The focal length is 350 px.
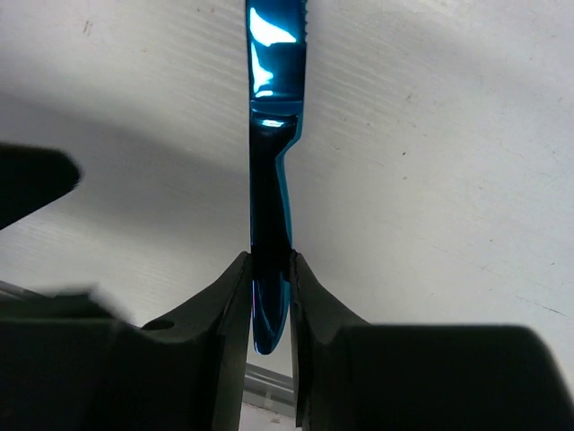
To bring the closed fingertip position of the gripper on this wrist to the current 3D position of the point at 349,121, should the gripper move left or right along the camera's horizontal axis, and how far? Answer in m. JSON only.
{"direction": "right", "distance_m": 0.036}

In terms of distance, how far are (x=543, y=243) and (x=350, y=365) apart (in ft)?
0.696

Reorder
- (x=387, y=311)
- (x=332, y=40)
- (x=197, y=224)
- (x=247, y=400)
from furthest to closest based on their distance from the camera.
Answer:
(x=247, y=400) → (x=387, y=311) → (x=197, y=224) → (x=332, y=40)

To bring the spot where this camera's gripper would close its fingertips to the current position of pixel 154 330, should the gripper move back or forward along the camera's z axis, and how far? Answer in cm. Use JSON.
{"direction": "back", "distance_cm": 8.1}

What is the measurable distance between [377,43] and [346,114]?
0.105 ft

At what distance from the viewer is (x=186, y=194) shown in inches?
7.81

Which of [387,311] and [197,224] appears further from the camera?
[387,311]

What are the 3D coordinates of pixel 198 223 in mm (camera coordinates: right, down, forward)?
(-53, 1, 209)

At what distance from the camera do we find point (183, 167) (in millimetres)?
189

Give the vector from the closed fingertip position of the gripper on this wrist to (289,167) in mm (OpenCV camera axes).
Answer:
(7, -44, 33)

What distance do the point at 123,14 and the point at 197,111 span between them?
4.9 cm

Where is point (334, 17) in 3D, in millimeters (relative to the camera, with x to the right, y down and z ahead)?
(19, -84, 143)

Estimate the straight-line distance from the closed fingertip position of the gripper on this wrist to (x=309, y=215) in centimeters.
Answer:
5.6

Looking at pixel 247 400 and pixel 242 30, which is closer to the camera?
pixel 242 30

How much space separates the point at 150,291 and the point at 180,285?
2.5 centimetres

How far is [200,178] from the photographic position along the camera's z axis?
0.628 feet

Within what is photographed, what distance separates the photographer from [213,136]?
17.7 centimetres

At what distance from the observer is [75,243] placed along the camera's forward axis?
0.752 ft

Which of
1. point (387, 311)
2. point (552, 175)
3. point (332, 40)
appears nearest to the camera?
point (332, 40)

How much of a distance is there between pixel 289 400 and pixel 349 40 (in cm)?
29.8

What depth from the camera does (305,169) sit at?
0.599ft

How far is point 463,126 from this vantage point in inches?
6.37

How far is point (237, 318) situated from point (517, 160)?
157 millimetres

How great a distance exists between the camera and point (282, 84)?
11.6cm

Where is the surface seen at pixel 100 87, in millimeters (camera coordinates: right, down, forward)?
(-90, -65, 169)

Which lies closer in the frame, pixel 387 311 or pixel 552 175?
pixel 552 175

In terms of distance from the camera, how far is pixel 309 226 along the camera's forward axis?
20.3 centimetres
